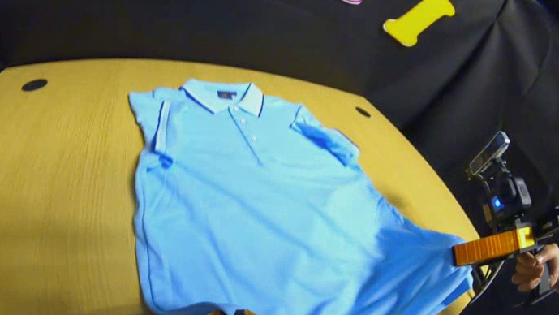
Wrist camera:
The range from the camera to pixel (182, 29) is 18 in.
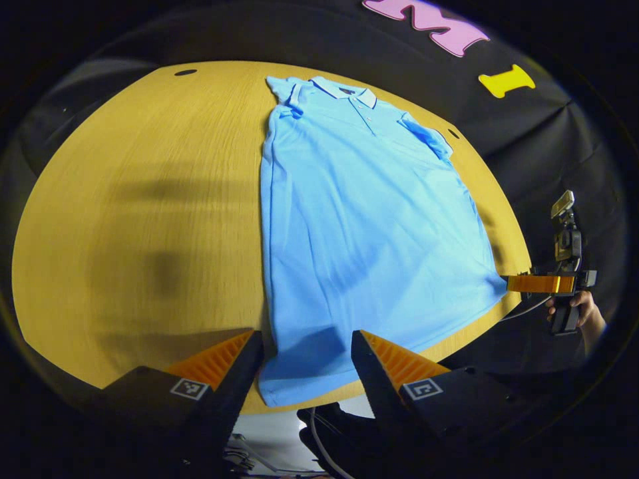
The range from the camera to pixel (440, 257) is 9 in.
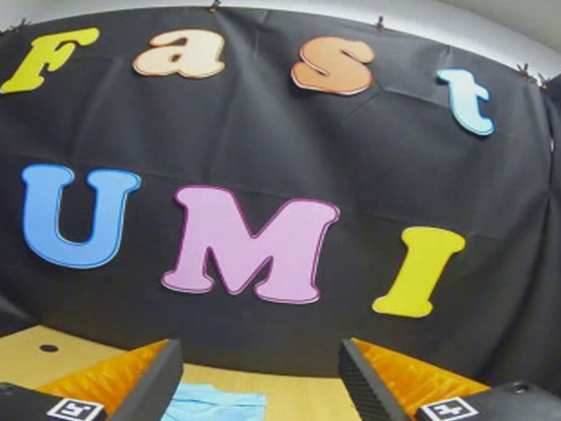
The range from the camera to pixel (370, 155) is 30 in.
